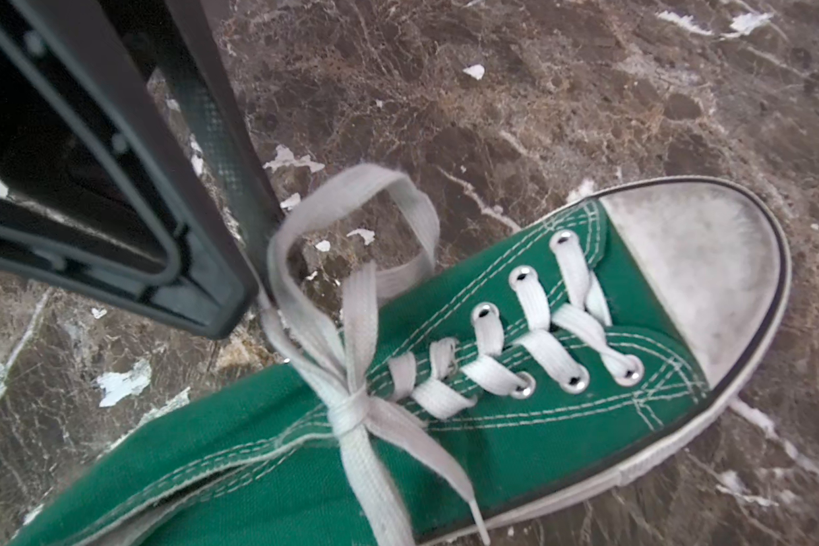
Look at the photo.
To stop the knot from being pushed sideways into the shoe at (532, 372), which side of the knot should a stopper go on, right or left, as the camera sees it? Right.
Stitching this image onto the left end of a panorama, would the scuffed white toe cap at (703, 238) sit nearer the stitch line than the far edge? Yes.
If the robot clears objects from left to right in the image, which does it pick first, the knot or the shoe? The knot.
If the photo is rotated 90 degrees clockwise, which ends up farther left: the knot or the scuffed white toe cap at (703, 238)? The knot.
